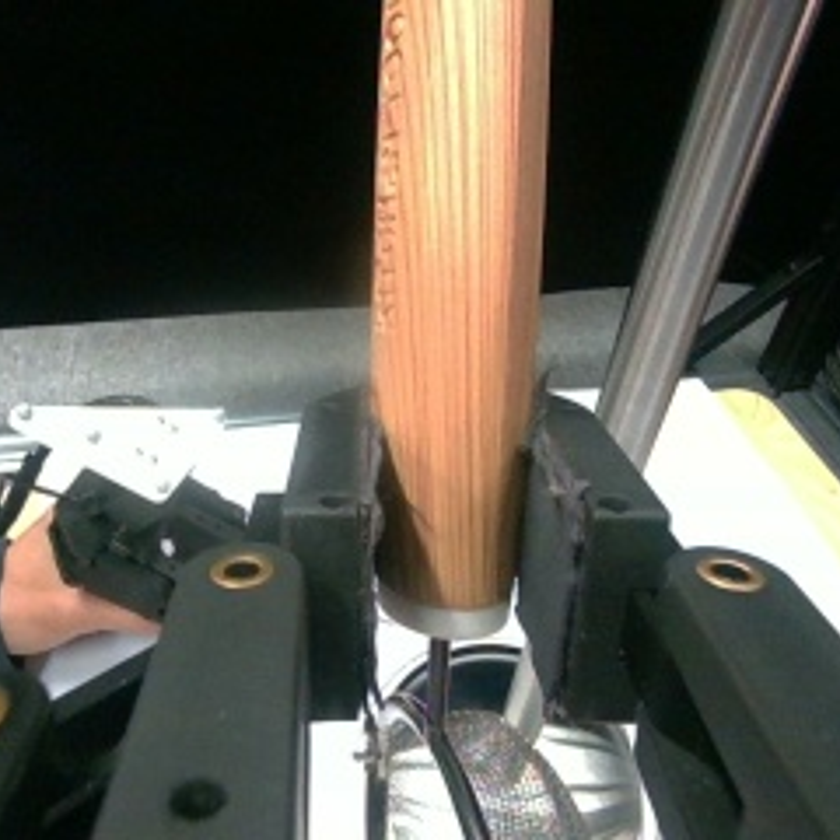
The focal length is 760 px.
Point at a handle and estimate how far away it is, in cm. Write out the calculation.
Pixel: (463, 299)
Endpoints: (374, 316), (538, 321)
Apparent size = sqrt((538 - 374)**2 + (321 - 316)**2) = 164 px
Physical size ~ 2.1 cm
Depth = focal length * physical size / apparent size = 760 * 2.1 / 164 = 9.7 cm
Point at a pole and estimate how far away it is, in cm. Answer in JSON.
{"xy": [694, 225], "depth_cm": 16.1}
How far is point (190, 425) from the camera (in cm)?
34.6
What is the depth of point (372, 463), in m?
0.09
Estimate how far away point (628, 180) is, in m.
1.33
